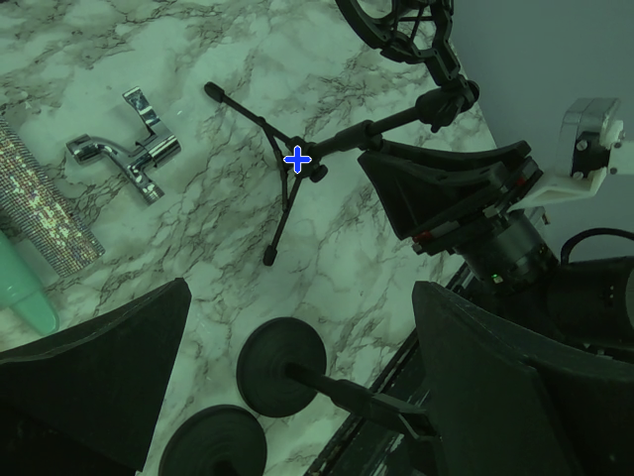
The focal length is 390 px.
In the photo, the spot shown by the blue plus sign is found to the left of the gripper.
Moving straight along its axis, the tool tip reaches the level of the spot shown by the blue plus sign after 25 centimetres.
